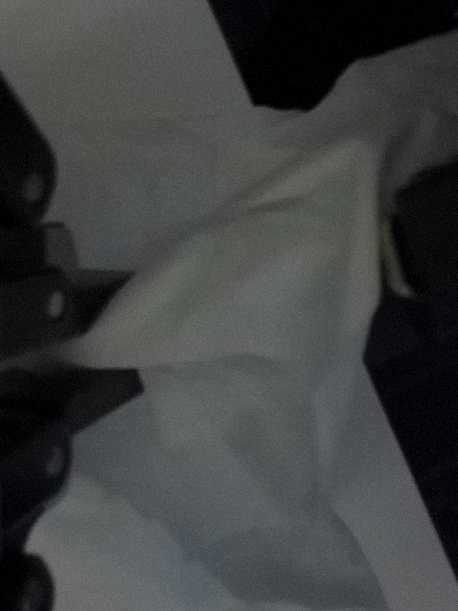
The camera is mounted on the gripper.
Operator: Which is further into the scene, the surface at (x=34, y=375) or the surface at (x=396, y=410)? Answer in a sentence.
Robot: Between the surface at (x=34, y=375) and the surface at (x=396, y=410), the greater distance from the camera belongs to the surface at (x=396, y=410).
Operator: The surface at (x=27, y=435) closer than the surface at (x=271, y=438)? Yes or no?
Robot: Yes
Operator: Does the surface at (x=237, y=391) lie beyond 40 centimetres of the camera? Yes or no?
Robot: No
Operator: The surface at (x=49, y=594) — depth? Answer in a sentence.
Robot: The range from the camera to the surface at (x=49, y=594) is 13.1 centimetres.
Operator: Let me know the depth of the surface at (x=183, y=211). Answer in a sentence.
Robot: Looking through the camera, the surface at (x=183, y=211) is about 19.0 centimetres away.
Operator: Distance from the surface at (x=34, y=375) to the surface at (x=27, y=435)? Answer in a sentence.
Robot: The segment joining the surface at (x=27, y=435) and the surface at (x=34, y=375) has a length of 2.7 centimetres.
